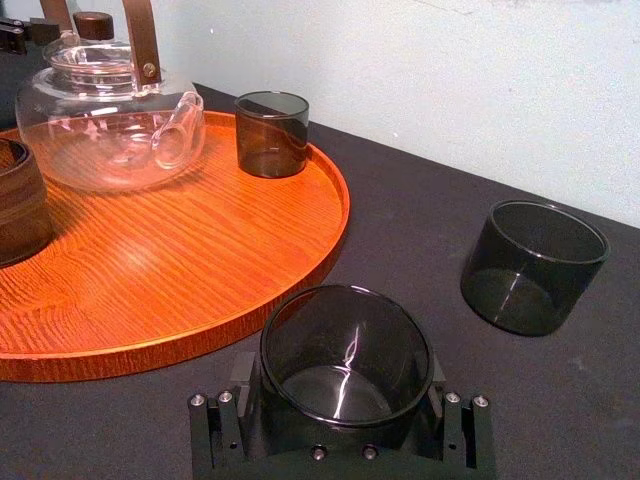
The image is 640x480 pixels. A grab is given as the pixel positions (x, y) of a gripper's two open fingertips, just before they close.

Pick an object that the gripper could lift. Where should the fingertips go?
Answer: [[460, 235], [603, 298]]

